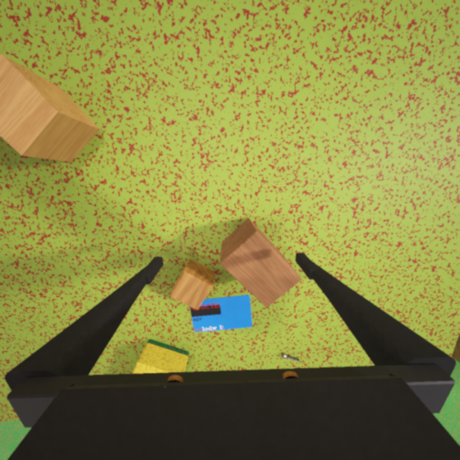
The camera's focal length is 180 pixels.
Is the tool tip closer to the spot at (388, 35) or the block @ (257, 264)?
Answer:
The block @ (257, 264) is nearest.
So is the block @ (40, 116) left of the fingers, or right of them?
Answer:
It's left for the block @ (40, 116).
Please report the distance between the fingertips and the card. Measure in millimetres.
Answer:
About 148 mm straight-line.
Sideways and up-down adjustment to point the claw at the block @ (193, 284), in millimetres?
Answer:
About 41 mm left and 55 mm down.
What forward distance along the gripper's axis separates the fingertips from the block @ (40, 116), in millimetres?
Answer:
Still 40 mm.
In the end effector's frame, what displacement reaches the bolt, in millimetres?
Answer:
The fingertips need to go 93 mm right, 203 mm down and 67 mm forward.
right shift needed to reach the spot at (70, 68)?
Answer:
No
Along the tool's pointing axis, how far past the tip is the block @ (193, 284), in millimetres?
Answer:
44 mm or so.
